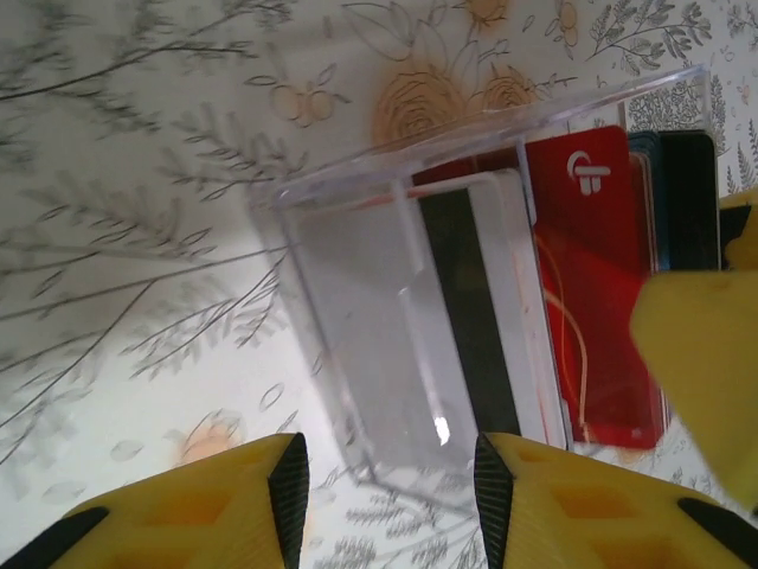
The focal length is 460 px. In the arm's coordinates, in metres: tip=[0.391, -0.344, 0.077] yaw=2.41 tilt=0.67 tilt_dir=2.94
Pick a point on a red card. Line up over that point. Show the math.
Red card: pixel (593, 231)
Going straight down, the gripper lands at: (285, 380)
Error right in the image ≈ 0.054 m
Error up in the image ≈ 0.043 m
Image right, in the arm's axes = (cos(yaw), sin(yaw)) = (cos(2.41), sin(2.41)) = (-0.744, 0.668)
Image up, in the arm's axes = (-sin(yaw), cos(yaw)) = (-0.668, -0.744)
Move = error right × image right + error up × image up = 0.054 × (-0.744, 0.668) + 0.043 × (-0.668, -0.744) = (-0.069, 0.004) m
Target = tip + move = (0.391, -0.344) + (-0.069, 0.004) = (0.322, -0.340) m
Distance to move = √((-0.069)² + 0.004²) = 0.069 m
Lined up before the move (within 0.02 m)? 0.069 ≥ 0.02, so no
